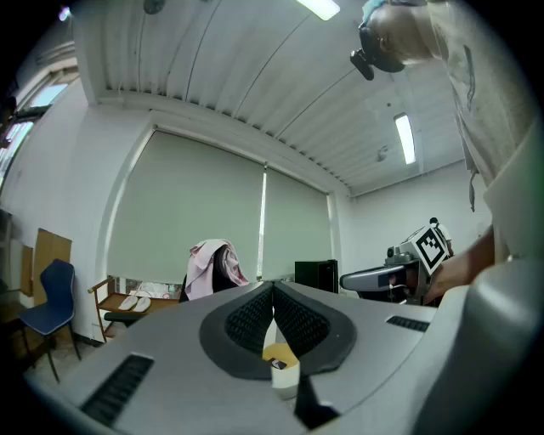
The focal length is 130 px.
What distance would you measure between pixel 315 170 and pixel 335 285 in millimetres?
2155

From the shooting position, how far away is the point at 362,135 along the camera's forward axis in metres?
1.69

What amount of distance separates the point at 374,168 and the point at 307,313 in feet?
11.65

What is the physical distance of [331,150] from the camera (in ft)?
7.01

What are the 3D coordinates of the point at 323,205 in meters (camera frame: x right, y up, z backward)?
(1.185, 0.305, -2.862)

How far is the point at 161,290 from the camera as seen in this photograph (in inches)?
40.58

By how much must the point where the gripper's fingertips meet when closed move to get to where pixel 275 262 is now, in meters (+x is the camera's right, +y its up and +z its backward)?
(0.040, -0.592, -1.712)

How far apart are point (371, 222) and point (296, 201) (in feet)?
7.49

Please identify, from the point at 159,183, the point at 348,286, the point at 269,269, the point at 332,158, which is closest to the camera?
the point at 348,286

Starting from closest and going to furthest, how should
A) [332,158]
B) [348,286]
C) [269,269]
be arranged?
[348,286], [269,269], [332,158]

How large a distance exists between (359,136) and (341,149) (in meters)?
0.42

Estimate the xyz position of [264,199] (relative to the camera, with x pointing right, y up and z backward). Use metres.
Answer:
(-0.119, 0.292, -1.948)

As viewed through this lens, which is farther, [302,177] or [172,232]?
[302,177]

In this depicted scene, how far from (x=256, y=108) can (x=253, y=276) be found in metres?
2.28

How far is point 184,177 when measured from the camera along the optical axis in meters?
1.35

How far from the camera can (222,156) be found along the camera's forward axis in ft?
5.53

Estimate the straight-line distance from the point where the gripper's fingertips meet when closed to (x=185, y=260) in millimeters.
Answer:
1490

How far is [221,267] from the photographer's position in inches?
21.24

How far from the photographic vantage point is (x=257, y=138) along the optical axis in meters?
1.78

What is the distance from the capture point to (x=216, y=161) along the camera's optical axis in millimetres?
1624

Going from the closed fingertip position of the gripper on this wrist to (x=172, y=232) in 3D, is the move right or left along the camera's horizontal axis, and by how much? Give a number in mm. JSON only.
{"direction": "left", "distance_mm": 1086}

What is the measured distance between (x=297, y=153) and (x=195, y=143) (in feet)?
5.72

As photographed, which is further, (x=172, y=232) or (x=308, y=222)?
(x=308, y=222)

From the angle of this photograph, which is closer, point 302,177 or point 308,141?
point 308,141

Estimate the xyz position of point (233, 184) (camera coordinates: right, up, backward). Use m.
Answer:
(-0.544, 0.465, -1.706)

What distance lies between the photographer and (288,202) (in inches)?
87.30

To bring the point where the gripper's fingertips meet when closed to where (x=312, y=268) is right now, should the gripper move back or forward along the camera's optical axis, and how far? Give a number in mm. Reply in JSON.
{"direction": "forward", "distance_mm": 1353}
